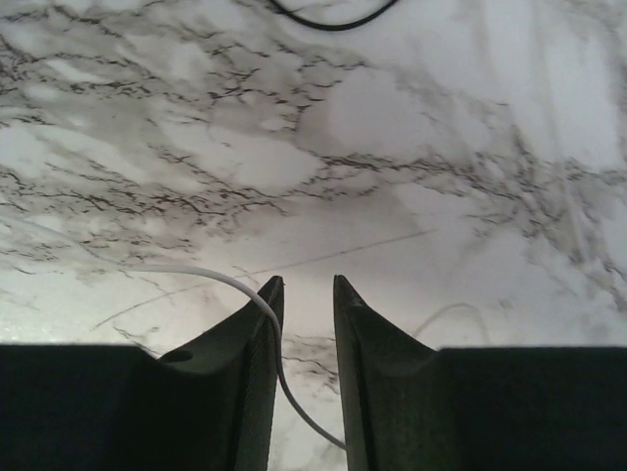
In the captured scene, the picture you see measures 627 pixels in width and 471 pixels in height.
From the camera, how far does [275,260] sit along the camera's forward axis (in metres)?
0.199

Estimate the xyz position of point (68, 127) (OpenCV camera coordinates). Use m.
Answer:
(-0.100, -0.044, 0.158)

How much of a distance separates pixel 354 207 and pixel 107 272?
0.123m

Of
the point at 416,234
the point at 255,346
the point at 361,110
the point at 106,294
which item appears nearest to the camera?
the point at 255,346

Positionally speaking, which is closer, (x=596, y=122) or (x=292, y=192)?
(x=292, y=192)

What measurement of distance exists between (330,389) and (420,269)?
88 millimetres

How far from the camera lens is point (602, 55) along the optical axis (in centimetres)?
25.2

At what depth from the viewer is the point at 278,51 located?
0.181 meters

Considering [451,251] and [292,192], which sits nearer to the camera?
[292,192]

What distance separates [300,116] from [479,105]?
0.111m

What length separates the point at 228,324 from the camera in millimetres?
95

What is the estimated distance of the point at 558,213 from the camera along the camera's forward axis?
0.869 ft

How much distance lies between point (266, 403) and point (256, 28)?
0.514 ft

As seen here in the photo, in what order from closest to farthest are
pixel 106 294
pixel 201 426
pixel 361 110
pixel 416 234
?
pixel 201 426 < pixel 106 294 < pixel 361 110 < pixel 416 234

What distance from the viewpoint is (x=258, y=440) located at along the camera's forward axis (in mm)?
88

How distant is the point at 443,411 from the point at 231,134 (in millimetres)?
164

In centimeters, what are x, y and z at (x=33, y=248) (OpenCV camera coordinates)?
(-11.7, 0.5, 16.1)

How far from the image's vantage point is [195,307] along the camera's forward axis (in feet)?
0.621

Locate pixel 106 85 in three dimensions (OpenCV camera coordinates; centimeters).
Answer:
(-8.5, -6.2, 15.9)

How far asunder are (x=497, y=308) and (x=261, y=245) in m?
0.171

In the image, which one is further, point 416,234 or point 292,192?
point 416,234

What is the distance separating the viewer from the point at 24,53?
14.8 cm

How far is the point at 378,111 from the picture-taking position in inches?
8.04
